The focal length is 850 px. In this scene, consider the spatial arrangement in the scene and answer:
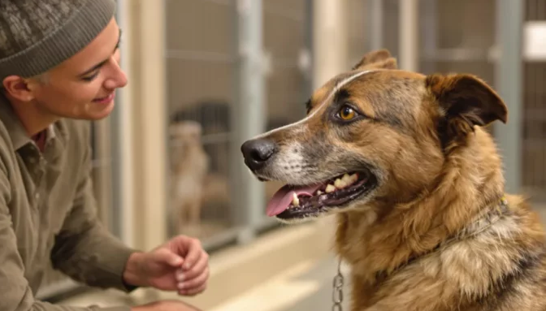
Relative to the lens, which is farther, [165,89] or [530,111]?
[530,111]

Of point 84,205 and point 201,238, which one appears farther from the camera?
point 201,238

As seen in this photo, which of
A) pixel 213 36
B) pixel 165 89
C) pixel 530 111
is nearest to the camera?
pixel 165 89

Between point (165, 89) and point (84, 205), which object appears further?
point (165, 89)

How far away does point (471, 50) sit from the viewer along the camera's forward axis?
9.04 meters

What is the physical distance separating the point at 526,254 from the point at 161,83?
2.23 meters

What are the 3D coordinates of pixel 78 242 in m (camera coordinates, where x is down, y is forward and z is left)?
(0.20, 1.96, 0.45)

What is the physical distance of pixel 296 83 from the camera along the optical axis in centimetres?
565

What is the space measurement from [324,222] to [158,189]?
7.21 feet

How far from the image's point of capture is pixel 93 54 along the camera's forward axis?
162 cm

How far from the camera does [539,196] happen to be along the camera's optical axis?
807 cm

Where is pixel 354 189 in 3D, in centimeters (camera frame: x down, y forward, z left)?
(7, 179, -17)

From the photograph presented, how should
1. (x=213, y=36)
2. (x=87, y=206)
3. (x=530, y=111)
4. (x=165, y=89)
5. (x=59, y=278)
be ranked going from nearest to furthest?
(x=87, y=206) < (x=59, y=278) < (x=165, y=89) < (x=213, y=36) < (x=530, y=111)

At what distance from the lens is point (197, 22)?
421 centimetres

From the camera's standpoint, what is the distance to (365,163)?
5.82ft

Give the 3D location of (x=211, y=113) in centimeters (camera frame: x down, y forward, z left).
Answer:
(-22, 444, 32)

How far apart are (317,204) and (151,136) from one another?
1843 millimetres

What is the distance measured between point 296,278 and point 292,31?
1731 mm

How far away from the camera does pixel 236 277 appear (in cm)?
411

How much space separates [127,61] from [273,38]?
196cm

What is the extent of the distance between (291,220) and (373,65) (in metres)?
0.44

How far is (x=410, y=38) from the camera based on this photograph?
8.40m

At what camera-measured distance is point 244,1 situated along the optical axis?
4.46m
